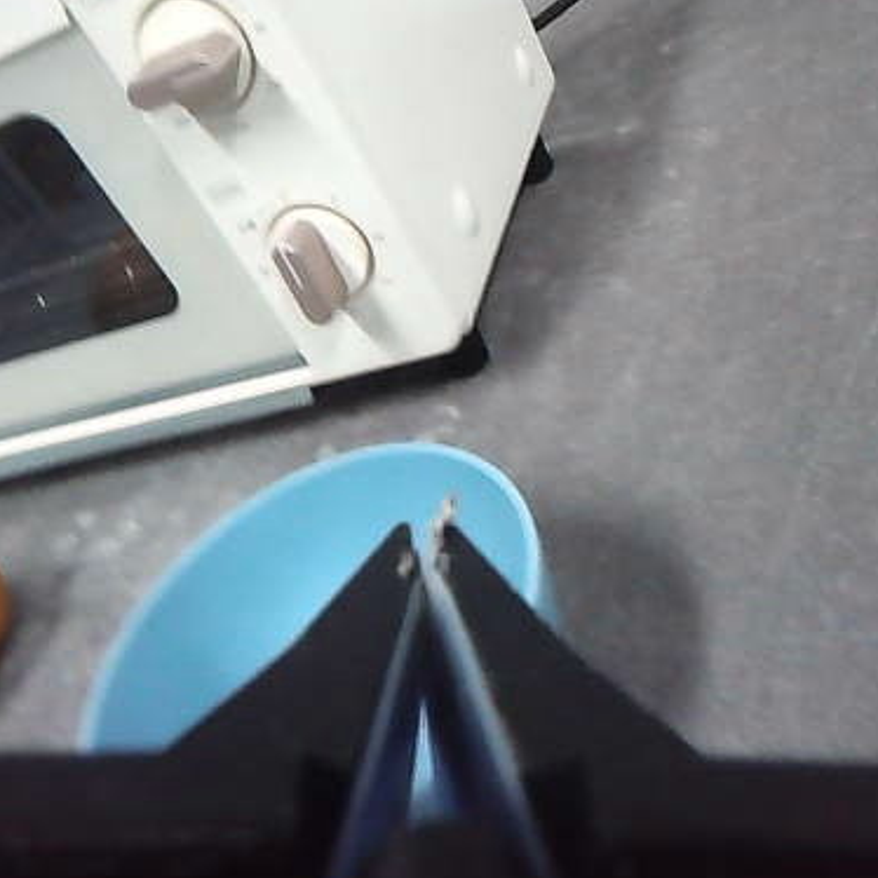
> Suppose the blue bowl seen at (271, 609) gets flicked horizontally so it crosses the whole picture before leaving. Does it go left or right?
right
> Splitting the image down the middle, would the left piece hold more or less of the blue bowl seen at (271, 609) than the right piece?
more
